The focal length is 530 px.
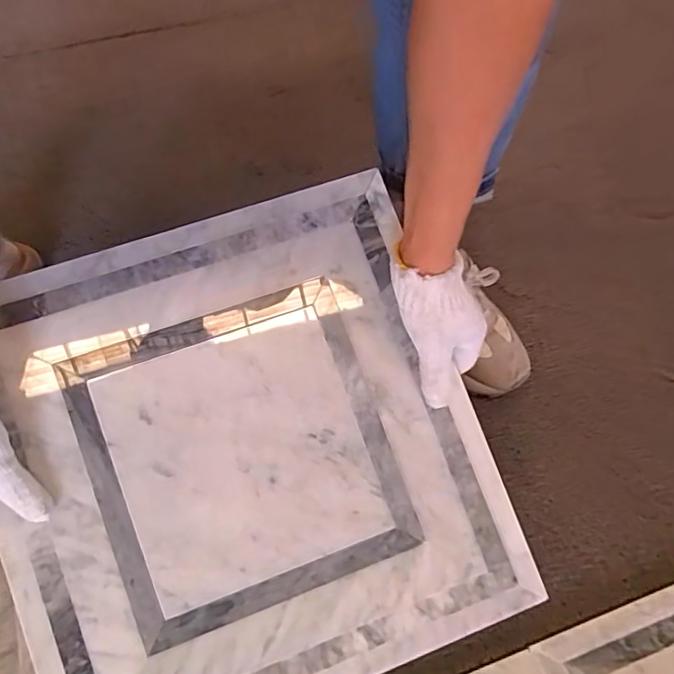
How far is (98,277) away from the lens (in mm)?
427

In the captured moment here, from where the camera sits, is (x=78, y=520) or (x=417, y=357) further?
(x=417, y=357)

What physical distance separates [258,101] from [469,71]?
2.326 ft

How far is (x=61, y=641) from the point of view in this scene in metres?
0.369

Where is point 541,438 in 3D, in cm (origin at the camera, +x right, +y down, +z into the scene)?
(21.8, 11.3, 60.8)

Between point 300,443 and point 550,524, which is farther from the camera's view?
point 550,524

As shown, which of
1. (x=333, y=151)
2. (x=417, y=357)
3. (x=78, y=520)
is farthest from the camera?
(x=333, y=151)

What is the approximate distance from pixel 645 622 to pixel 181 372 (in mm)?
462

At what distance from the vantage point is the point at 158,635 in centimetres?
38.6

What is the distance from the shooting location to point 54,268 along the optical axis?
0.421 m

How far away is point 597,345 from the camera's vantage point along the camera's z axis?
698mm

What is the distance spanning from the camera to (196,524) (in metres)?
0.406

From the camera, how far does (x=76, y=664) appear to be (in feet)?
1.213

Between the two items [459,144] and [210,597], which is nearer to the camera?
[459,144]

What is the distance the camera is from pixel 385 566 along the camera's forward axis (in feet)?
1.430

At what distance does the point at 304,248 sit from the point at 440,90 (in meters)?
0.179

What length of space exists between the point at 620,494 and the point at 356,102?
684mm

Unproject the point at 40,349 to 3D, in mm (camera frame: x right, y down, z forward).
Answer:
(-239, 10, 403)

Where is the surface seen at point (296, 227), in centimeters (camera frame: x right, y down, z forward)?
(-3.7, -9.4, 47.3)

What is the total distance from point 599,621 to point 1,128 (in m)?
1.016

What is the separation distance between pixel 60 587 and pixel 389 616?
0.261 m

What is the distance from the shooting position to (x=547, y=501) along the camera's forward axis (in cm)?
56.5

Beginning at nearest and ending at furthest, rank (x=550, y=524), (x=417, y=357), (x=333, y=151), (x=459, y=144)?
(x=459, y=144) < (x=417, y=357) < (x=550, y=524) < (x=333, y=151)
